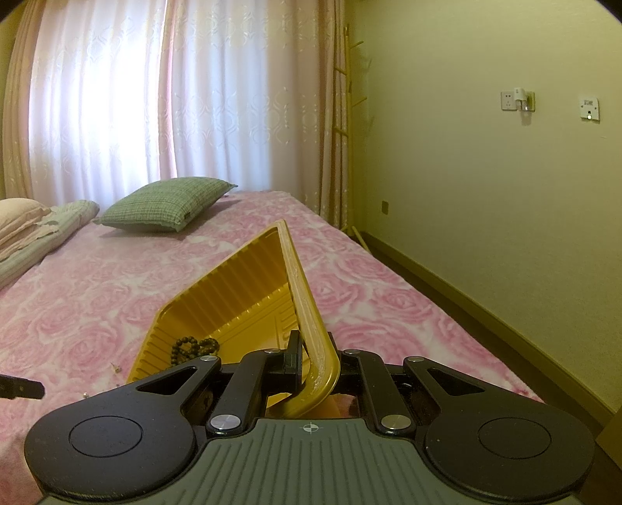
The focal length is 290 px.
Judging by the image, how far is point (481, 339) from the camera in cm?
118.1

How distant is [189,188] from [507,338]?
4.788 feet

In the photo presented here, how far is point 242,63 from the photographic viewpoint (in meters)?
1.53

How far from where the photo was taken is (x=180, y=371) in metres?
0.07

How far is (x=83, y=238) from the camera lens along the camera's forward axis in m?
0.87

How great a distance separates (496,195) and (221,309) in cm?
122.7

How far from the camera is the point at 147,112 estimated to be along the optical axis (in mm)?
1451

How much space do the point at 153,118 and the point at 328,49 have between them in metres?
1.26

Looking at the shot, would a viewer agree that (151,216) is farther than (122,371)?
Yes

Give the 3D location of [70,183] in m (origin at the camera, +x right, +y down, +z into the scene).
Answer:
(-1.674, -0.589, 1.441)

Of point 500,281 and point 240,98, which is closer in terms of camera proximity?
point 500,281

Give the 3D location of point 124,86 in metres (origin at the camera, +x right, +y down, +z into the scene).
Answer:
(-1.231, -1.201, 1.340)

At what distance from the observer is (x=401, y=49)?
135.1 cm

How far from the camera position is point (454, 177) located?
4.253 ft

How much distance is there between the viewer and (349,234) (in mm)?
2237

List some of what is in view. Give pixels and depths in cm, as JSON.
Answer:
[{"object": "wall", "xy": [486, 175], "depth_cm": 109.2}]

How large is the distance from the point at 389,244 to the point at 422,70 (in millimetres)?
1208

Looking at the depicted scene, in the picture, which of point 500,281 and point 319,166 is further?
point 319,166
